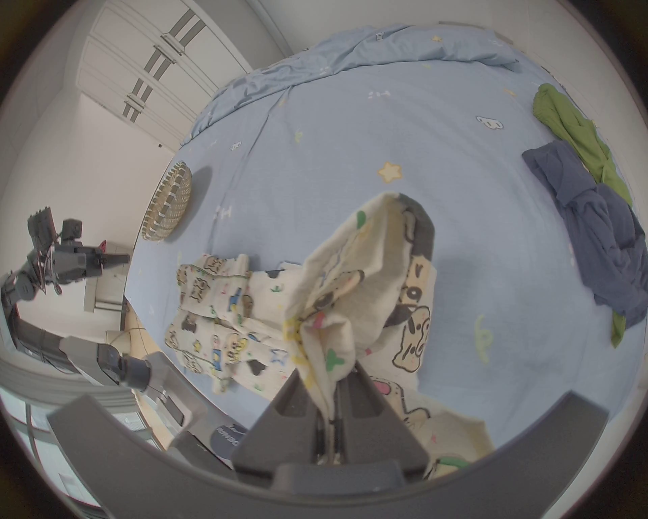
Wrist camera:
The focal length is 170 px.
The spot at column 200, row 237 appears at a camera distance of 35.6 centimeters.
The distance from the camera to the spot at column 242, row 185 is 34.3 centimeters.
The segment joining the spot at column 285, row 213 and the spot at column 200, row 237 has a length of 24.1 centimeters.
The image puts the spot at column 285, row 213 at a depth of 27.3 centimeters.
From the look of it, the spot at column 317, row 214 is 24.8 centimeters from the camera.
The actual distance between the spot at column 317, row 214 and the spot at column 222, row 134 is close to 61.1 centimeters.
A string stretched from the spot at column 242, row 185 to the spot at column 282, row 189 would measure 12.4 centimeters.
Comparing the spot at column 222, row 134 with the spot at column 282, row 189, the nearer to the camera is the spot at column 282, row 189.
